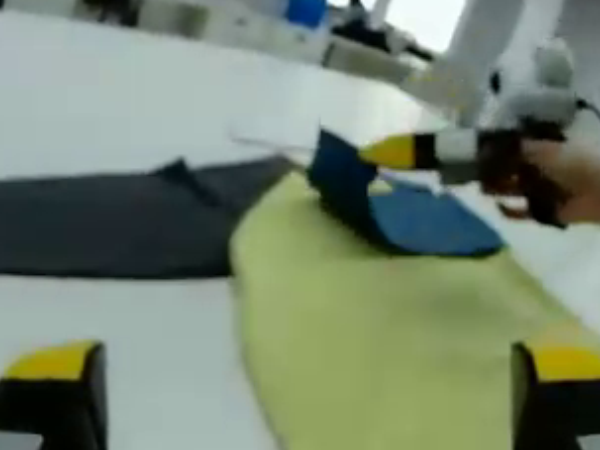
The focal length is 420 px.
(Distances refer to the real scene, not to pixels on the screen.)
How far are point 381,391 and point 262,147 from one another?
34.2cm

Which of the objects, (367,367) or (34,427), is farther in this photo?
(367,367)

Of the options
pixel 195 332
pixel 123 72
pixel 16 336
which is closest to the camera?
pixel 16 336

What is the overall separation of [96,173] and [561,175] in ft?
1.250

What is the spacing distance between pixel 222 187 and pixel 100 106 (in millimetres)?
211

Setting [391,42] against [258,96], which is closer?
[258,96]

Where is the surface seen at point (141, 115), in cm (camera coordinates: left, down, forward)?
(19.0, -12.6, 46.5)

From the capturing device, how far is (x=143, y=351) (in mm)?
209

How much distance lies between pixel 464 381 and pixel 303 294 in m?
0.126

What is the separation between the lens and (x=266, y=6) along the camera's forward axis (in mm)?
2623

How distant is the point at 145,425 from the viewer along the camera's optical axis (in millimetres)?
173

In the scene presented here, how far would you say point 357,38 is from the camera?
2.641 meters

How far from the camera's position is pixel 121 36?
2.565 feet

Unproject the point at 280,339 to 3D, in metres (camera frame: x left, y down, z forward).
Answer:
(0.012, 0.068, 0.241)

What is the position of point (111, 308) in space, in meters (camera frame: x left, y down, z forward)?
(0.109, 0.051, 0.225)

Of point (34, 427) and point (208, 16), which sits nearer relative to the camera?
point (34, 427)

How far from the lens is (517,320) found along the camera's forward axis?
0.337 meters

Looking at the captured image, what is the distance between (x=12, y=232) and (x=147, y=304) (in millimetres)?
107

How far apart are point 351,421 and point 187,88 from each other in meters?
0.548

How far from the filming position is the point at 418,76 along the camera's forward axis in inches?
102.21

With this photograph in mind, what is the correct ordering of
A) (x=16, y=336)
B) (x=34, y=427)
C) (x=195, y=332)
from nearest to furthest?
(x=34, y=427) → (x=16, y=336) → (x=195, y=332)

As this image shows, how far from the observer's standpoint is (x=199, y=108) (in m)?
0.547

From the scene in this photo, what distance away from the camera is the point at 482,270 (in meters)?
0.397
